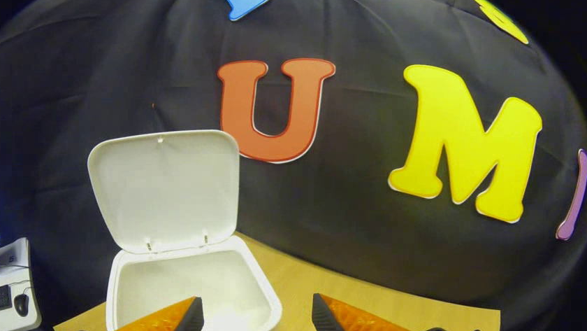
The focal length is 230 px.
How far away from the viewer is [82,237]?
50.7 centimetres

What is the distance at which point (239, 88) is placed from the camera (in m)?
0.59

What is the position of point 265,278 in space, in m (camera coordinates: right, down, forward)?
(-0.032, 0.159, 0.247)

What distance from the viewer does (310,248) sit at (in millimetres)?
616

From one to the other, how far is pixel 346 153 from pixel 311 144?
0.294 feet

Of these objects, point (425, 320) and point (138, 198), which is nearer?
point (138, 198)

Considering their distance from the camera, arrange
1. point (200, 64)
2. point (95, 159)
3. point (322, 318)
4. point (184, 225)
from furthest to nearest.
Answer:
point (200, 64) > point (184, 225) > point (95, 159) > point (322, 318)

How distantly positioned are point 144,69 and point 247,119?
40.7 centimetres

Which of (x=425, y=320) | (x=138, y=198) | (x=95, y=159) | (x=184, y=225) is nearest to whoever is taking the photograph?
(x=95, y=159)

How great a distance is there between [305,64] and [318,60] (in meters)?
0.03

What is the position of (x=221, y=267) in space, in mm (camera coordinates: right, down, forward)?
(-119, 194, 331)

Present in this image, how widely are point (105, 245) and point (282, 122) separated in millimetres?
764

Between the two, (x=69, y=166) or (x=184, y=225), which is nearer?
(x=184, y=225)

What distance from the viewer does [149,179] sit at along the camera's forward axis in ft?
0.78

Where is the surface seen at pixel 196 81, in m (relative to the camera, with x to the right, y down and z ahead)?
(-0.286, -0.310, 0.613)

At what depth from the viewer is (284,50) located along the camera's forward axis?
0.51 metres

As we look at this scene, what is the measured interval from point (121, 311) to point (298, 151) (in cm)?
51.1

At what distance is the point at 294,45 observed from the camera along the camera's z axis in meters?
0.50

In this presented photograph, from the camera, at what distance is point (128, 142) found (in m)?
0.21

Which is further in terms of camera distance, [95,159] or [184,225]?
[184,225]

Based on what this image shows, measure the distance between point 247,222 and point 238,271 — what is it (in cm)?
39.5

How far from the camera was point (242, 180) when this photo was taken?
658 mm

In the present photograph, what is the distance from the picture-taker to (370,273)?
1.796ft
